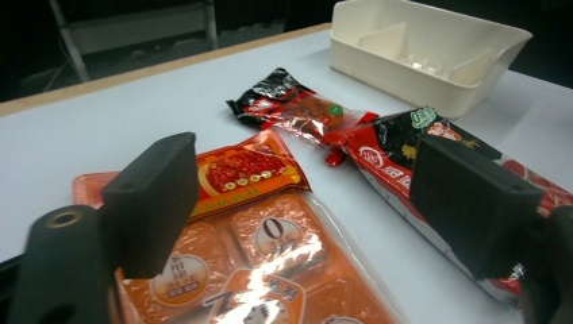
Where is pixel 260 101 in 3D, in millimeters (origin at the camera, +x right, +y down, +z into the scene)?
(-32, -75, 361)

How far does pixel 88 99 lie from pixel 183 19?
63.20 inches

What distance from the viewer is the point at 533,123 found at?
0.383 meters

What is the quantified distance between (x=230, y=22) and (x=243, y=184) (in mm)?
2509

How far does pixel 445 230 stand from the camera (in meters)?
0.090

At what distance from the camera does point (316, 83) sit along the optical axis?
0.435 metres

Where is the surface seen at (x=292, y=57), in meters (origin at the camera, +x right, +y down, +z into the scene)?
(0.011, -0.181, 0.503)

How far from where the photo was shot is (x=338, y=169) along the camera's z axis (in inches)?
11.58

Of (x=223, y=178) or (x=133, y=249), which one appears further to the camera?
(x=223, y=178)

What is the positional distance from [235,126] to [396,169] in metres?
0.181

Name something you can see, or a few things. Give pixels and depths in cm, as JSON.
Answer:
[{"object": "tray", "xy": [433, 47], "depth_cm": 46.3}]

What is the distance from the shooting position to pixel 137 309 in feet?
0.545

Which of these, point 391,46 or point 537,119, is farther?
point 391,46

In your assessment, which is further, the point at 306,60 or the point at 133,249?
the point at 306,60

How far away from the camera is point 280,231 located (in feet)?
0.695

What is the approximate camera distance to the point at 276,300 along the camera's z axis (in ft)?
0.568

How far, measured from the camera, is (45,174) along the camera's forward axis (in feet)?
0.865

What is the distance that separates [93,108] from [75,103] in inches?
1.22
